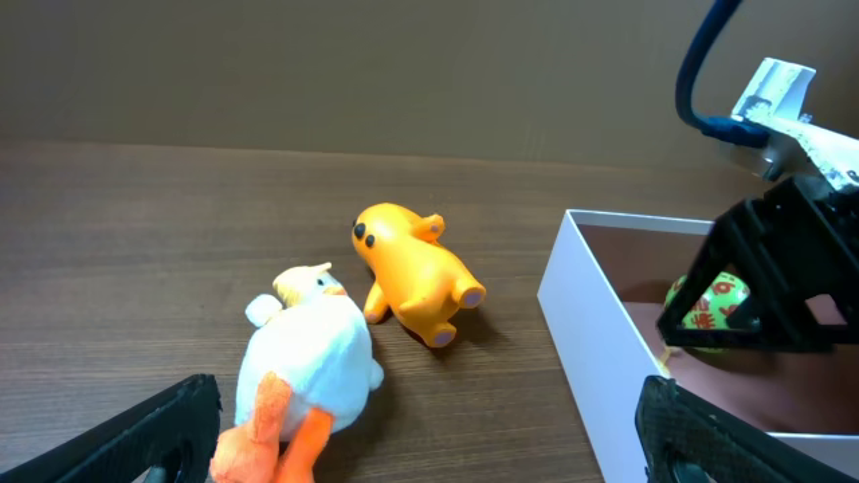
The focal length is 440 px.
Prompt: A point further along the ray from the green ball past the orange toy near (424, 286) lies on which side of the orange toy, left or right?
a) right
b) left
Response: b

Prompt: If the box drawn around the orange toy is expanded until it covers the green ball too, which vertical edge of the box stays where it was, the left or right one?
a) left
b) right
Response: a

